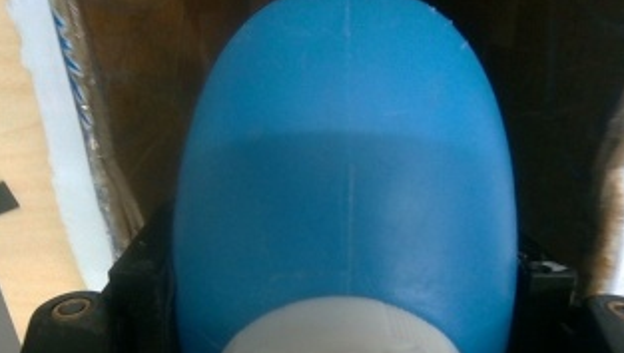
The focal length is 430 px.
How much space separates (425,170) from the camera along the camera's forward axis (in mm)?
69

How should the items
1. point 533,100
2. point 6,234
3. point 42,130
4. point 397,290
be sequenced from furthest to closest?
point 6,234
point 42,130
point 533,100
point 397,290

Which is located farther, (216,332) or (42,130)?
(42,130)

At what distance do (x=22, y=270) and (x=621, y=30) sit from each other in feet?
1.218

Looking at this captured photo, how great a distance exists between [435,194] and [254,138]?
3.0cm

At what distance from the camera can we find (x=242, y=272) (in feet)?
0.220

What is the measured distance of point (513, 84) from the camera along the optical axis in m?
0.123

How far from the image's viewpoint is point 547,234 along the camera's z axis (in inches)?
3.39

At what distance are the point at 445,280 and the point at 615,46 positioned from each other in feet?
0.177

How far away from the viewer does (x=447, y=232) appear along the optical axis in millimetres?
69

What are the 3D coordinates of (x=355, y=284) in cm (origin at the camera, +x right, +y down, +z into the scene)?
(0.6, 1.6, 6.5)

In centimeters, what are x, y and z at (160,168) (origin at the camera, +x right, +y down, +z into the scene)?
(-3.8, -0.2, 10.6)

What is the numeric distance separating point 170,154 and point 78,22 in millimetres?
44

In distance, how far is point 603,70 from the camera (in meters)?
0.086

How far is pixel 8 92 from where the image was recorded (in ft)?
0.858

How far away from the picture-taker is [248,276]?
0.219ft

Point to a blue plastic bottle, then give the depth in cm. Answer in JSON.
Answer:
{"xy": [343, 186], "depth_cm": 6.7}

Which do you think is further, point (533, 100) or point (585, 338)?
point (533, 100)
